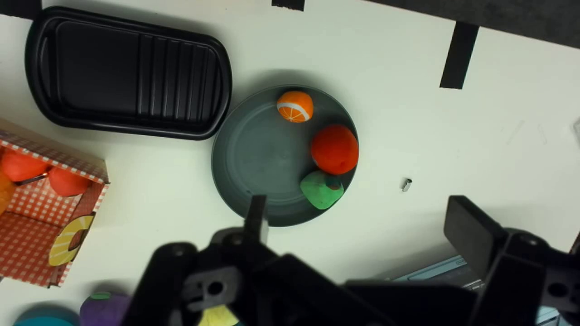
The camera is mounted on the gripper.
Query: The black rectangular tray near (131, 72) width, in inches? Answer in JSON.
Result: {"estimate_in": 6.0}
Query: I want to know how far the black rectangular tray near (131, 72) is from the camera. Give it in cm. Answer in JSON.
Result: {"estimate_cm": 46.8}
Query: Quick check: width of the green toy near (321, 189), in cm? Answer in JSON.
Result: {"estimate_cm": 6.7}
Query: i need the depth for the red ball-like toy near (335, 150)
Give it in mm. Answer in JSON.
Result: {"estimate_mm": 514}
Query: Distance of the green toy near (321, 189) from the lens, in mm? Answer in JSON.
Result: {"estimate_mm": 539}
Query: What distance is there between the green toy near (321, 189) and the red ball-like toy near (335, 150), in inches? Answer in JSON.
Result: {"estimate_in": 2.8}
